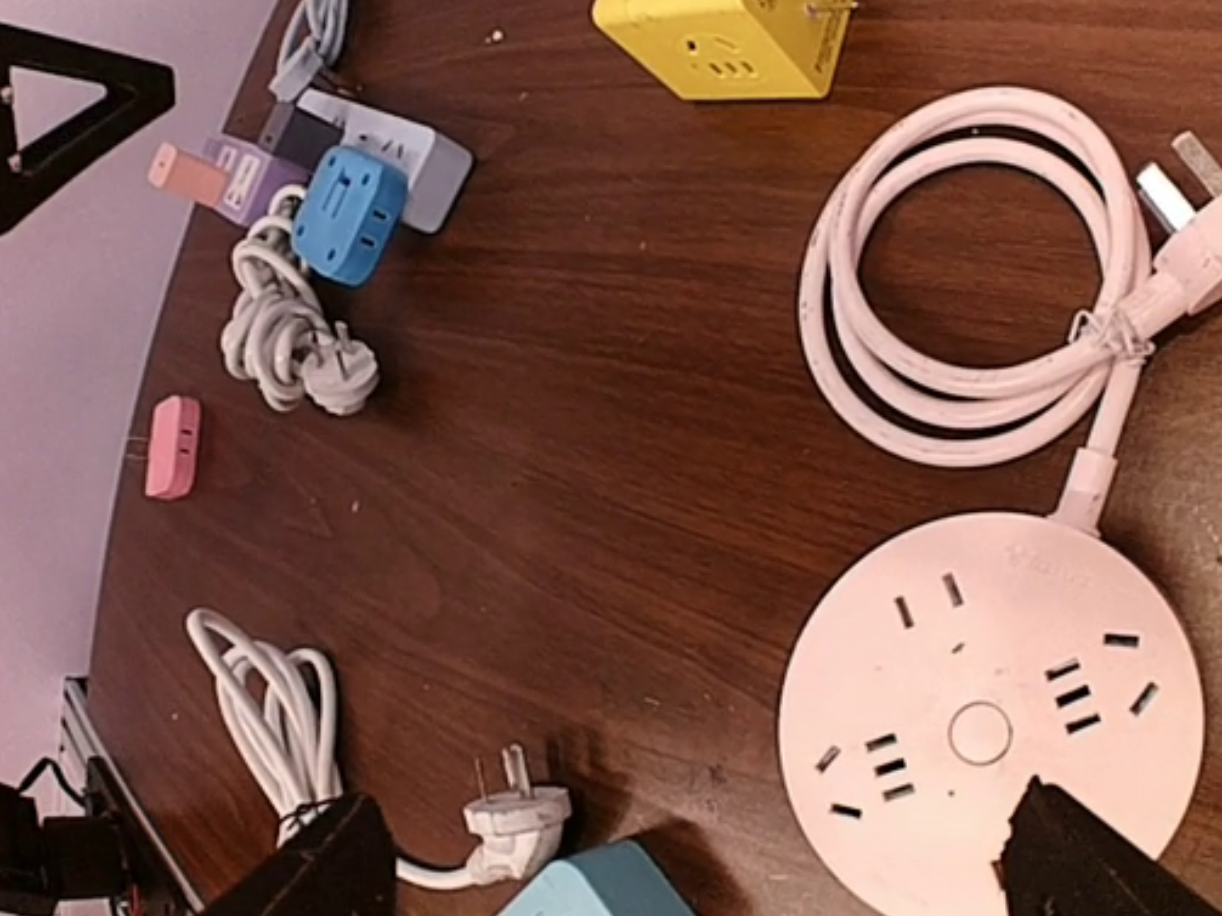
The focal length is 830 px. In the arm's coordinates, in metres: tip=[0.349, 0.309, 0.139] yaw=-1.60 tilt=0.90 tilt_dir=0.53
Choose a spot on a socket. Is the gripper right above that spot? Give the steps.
Socket: pixel (992, 654)
Where the gripper would land: (938, 756)
Offset right in the picture: about 0.014 m
Offset up in the picture: about 0.022 m
Picture right, in the arm's axes = (cos(yaw), sin(yaw)) = (cos(-1.60), sin(-1.60)) = (-0.029, -1.000)
Picture up, in the arm's axes = (-sin(yaw), cos(yaw)) = (1.000, -0.029)
Move = offset right * picture right + offset up * picture up = 0.014 * (-0.029, -1.000) + 0.022 * (1.000, -0.029) = (0.022, -0.015) m
Goal = tip + move = (0.349, 0.309) + (0.022, -0.015) = (0.371, 0.294) m
Length of the move = sqrt(0.022^2 + (-0.015)^2) = 0.027 m
Lined up (within 0.02 m)? 0.027 >= 0.02, so no
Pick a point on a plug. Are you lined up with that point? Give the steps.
Plug: pixel (521, 820)
Where the gripper would land: (938, 756)
Offset right in the picture: about -0.127 m
Offset up in the picture: about -0.026 m
Picture right, in the arm's axes = (cos(yaw), sin(yaw)) = (cos(-1.60), sin(-1.60)) = (-0.029, -1.000)
Picture up, in the arm's axes = (-sin(yaw), cos(yaw)) = (1.000, -0.029)
Move = offset right * picture right + offset up * picture up = -0.127 * (-0.029, -1.000) + (-0.026) * (1.000, -0.029) = (-0.022, 0.128) m
Goal = tip + move = (0.349, 0.309) + (-0.022, 0.128) = (0.327, 0.437) m
Length of the move = sqrt((-0.022)^2 + 0.128^2) = 0.130 m
Lined up (within 0.02 m)? 0.130 >= 0.02, so no
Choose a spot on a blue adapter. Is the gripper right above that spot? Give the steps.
Blue adapter: pixel (353, 205)
Where the gripper would land: (938, 756)
Offset right in the picture: about -0.220 m
Offset up in the picture: about 0.210 m
Picture right, in the arm's axes = (cos(yaw), sin(yaw)) = (cos(-1.60), sin(-1.60)) = (-0.029, -1.000)
Picture up, in the arm's axes = (-sin(yaw), cos(yaw)) = (1.000, -0.029)
Move = offset right * picture right + offset up * picture up = -0.220 * (-0.029, -1.000) + 0.210 * (1.000, -0.029) = (0.216, 0.214) m
Goal = tip + move = (0.349, 0.309) + (0.216, 0.214) = (0.565, 0.523) m
Length of the move = sqrt(0.216^2 + 0.214^2) = 0.304 m
Lined up (within 0.02 m)? 0.304 >= 0.02, so no
